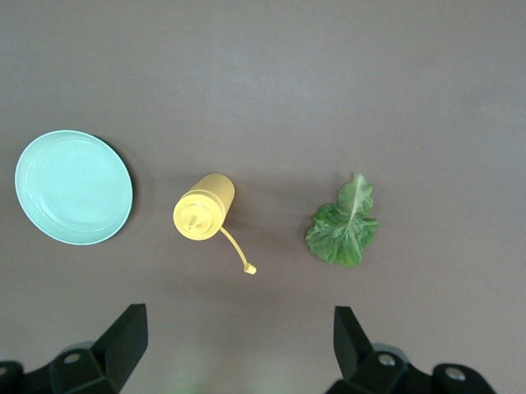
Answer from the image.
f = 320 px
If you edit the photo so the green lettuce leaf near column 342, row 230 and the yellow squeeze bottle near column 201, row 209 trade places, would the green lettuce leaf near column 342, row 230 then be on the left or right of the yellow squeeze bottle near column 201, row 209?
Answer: left
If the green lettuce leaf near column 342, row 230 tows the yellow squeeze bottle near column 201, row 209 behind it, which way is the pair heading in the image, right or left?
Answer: right
